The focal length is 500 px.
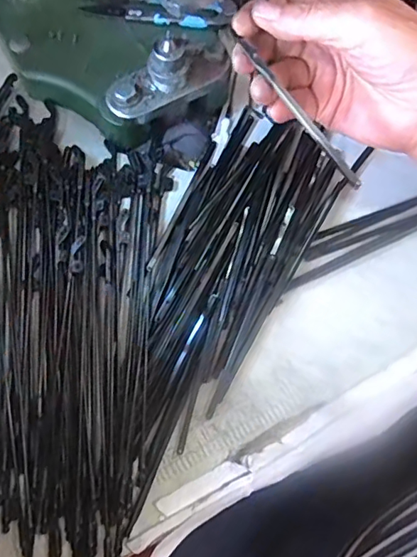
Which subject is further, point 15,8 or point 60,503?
point 15,8

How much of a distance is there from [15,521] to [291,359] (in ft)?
0.56

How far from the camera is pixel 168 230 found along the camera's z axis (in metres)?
0.30

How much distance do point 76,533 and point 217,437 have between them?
8.6 centimetres

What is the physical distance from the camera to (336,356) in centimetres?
29.0

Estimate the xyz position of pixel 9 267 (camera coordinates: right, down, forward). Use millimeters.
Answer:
(-118, -6, 291)

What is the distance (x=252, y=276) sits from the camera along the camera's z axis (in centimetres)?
29.6

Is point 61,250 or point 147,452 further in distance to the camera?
point 61,250

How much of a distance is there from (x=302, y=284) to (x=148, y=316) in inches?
3.63

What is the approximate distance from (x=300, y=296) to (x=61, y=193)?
156mm

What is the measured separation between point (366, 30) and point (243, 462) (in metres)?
0.22

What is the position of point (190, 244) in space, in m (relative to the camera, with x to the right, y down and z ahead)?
(-0.011, -0.020, 0.300)

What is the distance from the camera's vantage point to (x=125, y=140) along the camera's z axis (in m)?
0.32

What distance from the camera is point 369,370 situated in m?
0.29

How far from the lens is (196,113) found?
0.33 m

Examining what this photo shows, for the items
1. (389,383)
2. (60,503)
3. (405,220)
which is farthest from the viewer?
(405,220)

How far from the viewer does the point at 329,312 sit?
297 mm

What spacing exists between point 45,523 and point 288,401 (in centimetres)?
14.3

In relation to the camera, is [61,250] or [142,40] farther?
[142,40]

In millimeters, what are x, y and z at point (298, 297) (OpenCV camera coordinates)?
(52, 12, 297)

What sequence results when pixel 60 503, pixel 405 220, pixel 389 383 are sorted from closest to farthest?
pixel 60 503 → pixel 389 383 → pixel 405 220

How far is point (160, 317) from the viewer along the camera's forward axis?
0.934ft

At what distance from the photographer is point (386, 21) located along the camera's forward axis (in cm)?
25.4
